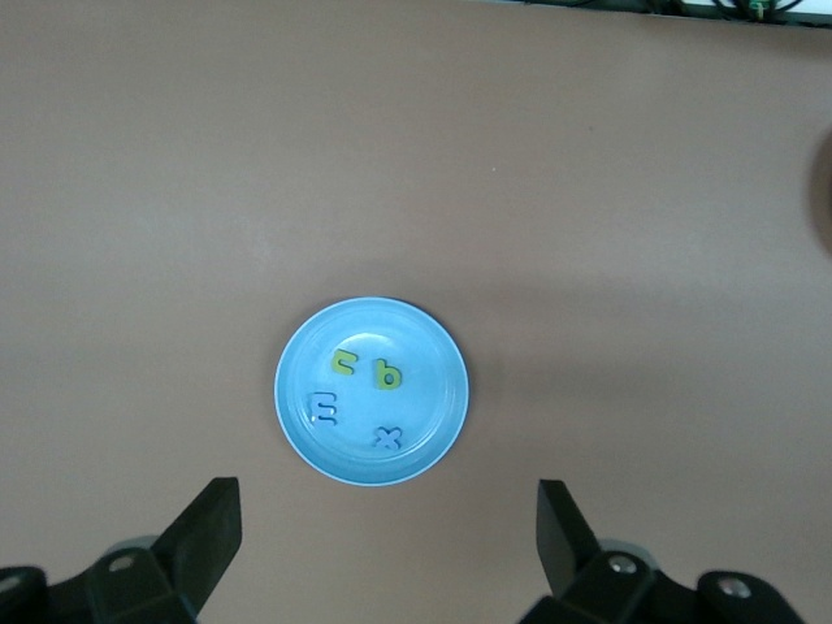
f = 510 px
Can the hand, opened 10cm, get around the blue plate? Yes or no? Answer: no
depth of the blue plate Answer: around 53.6cm
